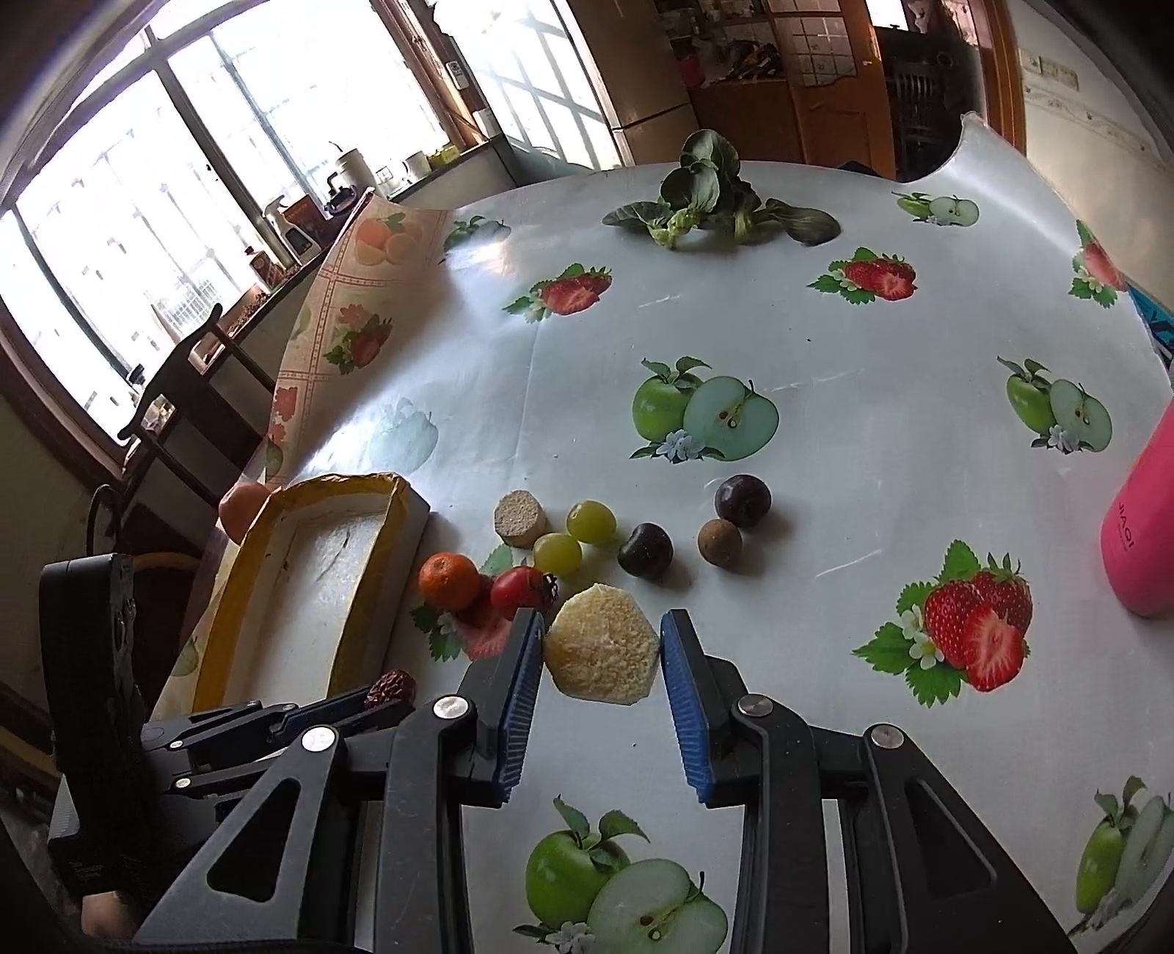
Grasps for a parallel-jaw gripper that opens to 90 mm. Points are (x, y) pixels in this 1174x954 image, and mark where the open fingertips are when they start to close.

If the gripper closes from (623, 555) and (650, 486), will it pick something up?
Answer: No

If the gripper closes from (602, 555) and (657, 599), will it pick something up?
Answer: No

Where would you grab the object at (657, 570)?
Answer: [[633, 598], [663, 521]]

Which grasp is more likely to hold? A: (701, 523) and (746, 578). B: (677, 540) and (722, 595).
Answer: A

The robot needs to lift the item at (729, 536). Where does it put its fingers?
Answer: [[682, 563], [762, 538]]

